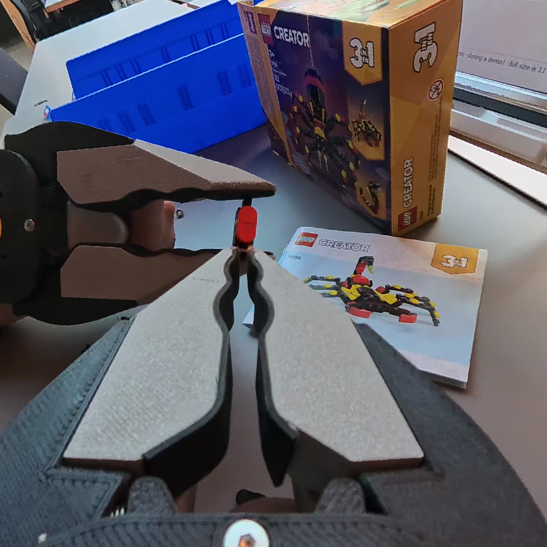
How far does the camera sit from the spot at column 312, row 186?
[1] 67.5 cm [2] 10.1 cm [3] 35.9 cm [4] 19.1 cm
3
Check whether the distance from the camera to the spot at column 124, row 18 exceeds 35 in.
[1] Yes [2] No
1
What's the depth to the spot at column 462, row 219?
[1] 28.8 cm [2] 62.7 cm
1
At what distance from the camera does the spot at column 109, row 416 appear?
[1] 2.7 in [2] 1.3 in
1
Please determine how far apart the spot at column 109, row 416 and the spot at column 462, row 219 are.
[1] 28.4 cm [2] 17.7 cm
1
